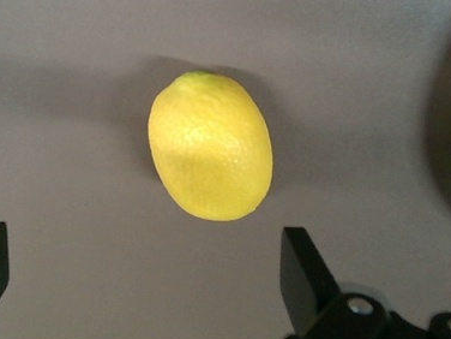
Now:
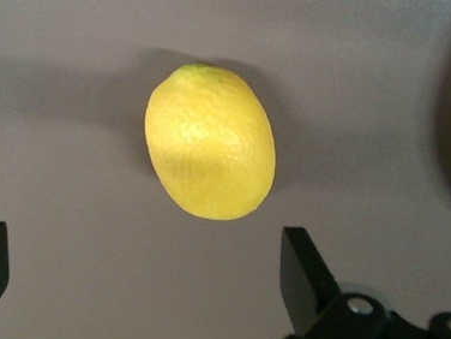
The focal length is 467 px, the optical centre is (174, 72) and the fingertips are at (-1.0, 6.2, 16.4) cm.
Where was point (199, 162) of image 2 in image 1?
[200, 165]
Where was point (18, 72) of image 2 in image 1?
[25, 78]
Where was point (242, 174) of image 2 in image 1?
[242, 177]
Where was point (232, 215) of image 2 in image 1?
[231, 216]
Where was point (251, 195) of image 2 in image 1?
[250, 196]
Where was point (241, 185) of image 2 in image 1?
[241, 187]
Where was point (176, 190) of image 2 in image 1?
[178, 192]
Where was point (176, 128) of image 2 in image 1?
[179, 132]
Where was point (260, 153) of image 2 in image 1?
[259, 156]
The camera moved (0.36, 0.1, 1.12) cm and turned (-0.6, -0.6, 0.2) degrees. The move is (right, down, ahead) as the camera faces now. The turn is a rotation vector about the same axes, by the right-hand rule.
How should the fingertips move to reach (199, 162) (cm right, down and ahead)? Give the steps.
In image 1: (200, 165)
Lens distortion: small
With the camera's turn undone = (200, 165) rotated by (0.6, 0.6, -0.2) degrees = (205, 160)
Disparity in x = 205 − 199 = 6 px, too small to triangulate
Depth ≈ 21.4 cm
Right of the camera = (x − centre x) × depth / focal length = (199 − 174) × 21.4 / 467 = 1.1 cm
Down from the camera = (y − centre y) × depth / focal length = (162 − 72) × 21.4 / 467 = 4.1 cm
From the fingertips = (right, down, depth) − fingertips = (1.1, 4.1, 21.4) − (-1.0, 6.2, 16.4) = (2.1, -2.1, 5.0) cm
Between the fingers? no
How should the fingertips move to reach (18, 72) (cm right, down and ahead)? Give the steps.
In image 1: (25, 78)
Lens distortion: small
With the camera's turn undone = (25, 78) rotated by (0.6, 0.6, -0.2) degrees = (30, 74)
Disparity in x = 30 − 18 = 12 px
Pixels from centre = 30 − 174 = -144 px
Depth = (focal length × move right − pixels from centre × move ahead) / disparity = (467 × 0.36 − (-144) × 1.12) / 12 = (168.12 − (-161.28)) / 12 = 329.4 / 12 = 27.4 cm
Right of the camera = (x − centre x) × depth / focal length = (18 − 174) × 27.4 / 467 = -9.2 cm
Down from the camera = (y − centre y) × depth / focal length = (72 − 72) × 27.4 / 467 = 0.0 cm
From the fingertips = (right, down, depth) − fingertips = (-9.2, 0.0, 27.4) − (-1.0, 6.2, 16.4) = (-8.2, -6.2, 11.0) cm
Between the fingers? no
